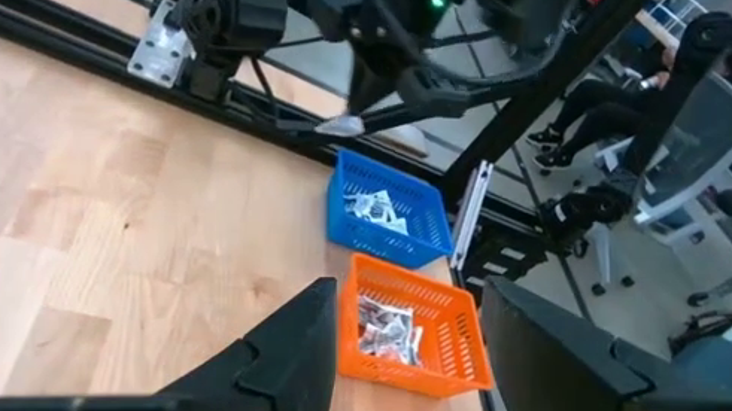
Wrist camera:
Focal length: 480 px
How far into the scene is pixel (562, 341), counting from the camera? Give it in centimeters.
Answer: 7.2 centimeters
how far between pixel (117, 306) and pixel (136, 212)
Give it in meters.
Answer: 0.098 meters
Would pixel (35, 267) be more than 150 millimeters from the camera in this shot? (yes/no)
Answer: Yes
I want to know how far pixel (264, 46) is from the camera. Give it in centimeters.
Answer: 52.1 centimeters
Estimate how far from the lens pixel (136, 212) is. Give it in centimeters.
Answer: 43.9 centimeters
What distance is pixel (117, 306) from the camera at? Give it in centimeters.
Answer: 37.5 centimeters
